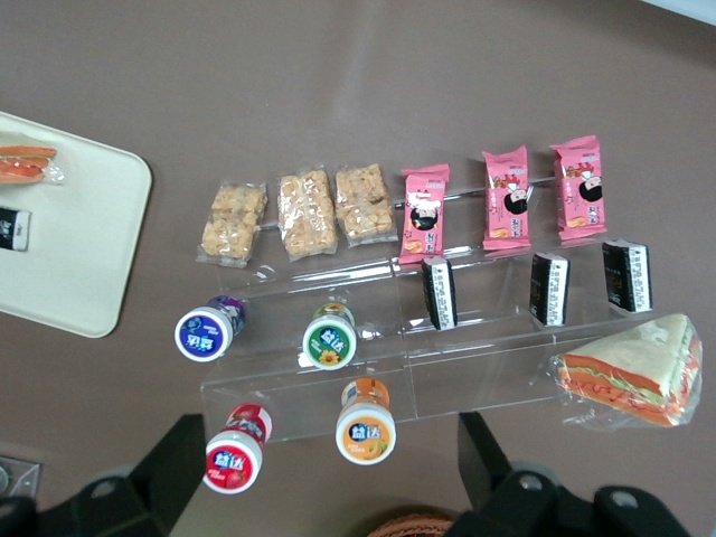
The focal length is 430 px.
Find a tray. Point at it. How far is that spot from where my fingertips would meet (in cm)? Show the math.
Where the fingertips would meet: pixel (335, 417), depth: about 15.5 cm
Tray: pixel (65, 284), depth: about 59.9 cm
Ahead = object depth - fingertip depth = 59.9 - 15.5 = 44.4 cm
Right of the fingertips: about -40.8 cm
Down from the fingertips: about -3.2 cm
Straight-line distance = sqrt(ahead^2 + right^2 + down^2) = sqrt(44.4^2 + (-40.8)^2 + (-3.2)^2) = 60.4 cm
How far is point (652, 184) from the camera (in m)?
0.59
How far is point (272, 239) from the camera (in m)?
0.59
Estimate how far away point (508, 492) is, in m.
0.09
